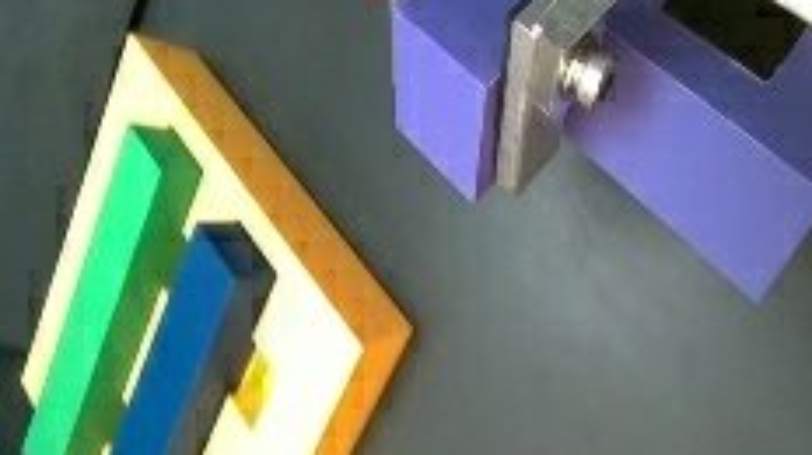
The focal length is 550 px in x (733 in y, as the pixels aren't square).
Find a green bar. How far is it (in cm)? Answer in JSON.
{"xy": [134, 250], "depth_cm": 31.3}
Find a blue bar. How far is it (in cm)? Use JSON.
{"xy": [201, 351], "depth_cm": 28.5}
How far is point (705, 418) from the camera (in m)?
0.25
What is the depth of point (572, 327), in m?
0.28
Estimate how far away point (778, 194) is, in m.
0.13
